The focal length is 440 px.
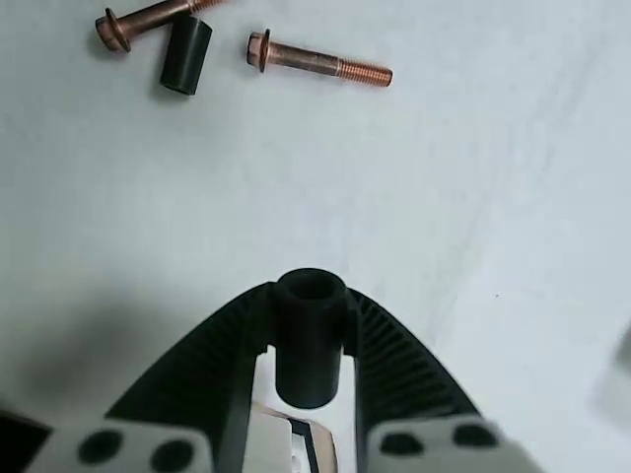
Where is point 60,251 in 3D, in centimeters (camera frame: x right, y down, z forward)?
(-13.9, 0.8, 23.6)

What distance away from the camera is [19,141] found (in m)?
0.23

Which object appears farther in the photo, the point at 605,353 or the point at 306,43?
the point at 605,353

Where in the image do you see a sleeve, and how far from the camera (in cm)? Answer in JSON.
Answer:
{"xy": [311, 345], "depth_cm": 12.6}

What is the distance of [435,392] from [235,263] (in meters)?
0.17

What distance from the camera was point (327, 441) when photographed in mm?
263

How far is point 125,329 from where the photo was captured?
243 mm

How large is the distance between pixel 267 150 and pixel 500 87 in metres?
0.13

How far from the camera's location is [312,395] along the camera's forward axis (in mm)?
136

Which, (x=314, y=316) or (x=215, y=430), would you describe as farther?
(x=314, y=316)

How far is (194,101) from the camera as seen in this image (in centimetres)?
23.0

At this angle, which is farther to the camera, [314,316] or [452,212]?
[452,212]

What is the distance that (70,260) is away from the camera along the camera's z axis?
236 millimetres

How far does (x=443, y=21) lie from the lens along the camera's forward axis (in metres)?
0.23

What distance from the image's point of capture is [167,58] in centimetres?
21.5

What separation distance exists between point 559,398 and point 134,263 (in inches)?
10.01

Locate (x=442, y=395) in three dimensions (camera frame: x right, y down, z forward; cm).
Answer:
(2.4, 3.2, 9.0)

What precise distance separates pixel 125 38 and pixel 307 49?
8.8cm
